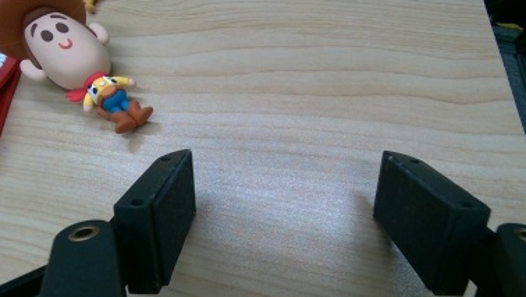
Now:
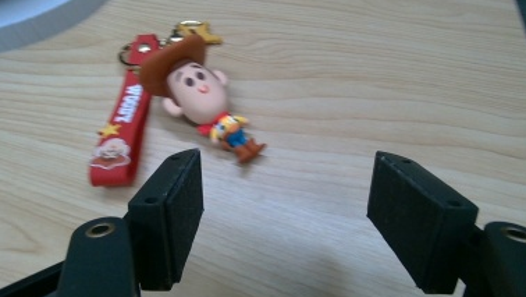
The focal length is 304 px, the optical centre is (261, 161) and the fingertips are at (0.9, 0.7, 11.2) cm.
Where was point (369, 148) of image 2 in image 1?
[284, 104]
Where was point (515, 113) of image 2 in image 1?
[457, 53]
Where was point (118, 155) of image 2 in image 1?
out of view
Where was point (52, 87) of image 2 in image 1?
out of view
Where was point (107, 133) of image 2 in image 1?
out of view
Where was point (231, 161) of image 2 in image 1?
[114, 132]
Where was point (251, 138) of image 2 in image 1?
[135, 102]
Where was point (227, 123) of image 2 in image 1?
[100, 85]
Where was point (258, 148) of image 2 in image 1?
[142, 113]
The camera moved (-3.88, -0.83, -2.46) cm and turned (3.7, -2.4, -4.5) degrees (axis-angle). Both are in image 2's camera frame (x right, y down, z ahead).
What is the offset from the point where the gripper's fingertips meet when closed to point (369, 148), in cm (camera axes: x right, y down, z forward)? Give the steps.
Same point in image 1: (284, 104)
Lens distortion: small
Corrected for the turn = (284, 104) rotated by (-3.7, 2.4, 4.5) degrees = (300, 126)
Parallax in x = 300 − 369 = -69 px
Pixels from centre = 300 − 261 = 39 px
Depth = (focal length × move right − pixels from centre × move ahead) ÷ parallax = (304 × (-3.88) − 39 × (-2.46)) ÷ (-69) = (-1179.52 − (-95.94)) ÷ (-69) = -1083.58 ÷ (-69) = 15.7 cm
Right of the camera = (x − centre x) × depth ÷ focal length = (369 − 261) × 15.7 ÷ 304 = 5.6 cm
Down from the camera = (y − centre y) × depth ÷ focal length = (148 − 161) × 15.7 ÷ 304 = -0.7 cm
Offset = (right, down, depth) − fingertips = (5.6, -0.7, 15.7) − (0.9, 0.7, 11.2) = (4.7, -1.4, 4.5) cm
Between the fingers? no
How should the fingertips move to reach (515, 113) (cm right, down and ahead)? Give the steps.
Same point in image 1: (457, 53)
Lens distortion: small
Corrected for the turn = (457, 53) rotated by (-3.7, 2.4, 4.5) degrees = (479, 88)
Parallax in x = 479 − 515 = -36 px
Pixels from centre = 479 − 261 = 218 px
Depth = (focal length × move right − pixels from centre × move ahead) ÷ parallax = (304 × (-3.88) − 218 × (-2.46)) ÷ (-36) = (-1179.52 − (-536.28)) ÷ (-36) = -643.24 ÷ (-36) = 17.9 cm
Right of the camera ≈ 15.2 cm
Down from the camera ≈ -2.8 cm
Offset = (right, down, depth) − fingertips = (15.2, -2.8, 17.9) − (0.9, 0.7, 11.2) = (14.3, -3.5, 6.7) cm
Between the fingers? no
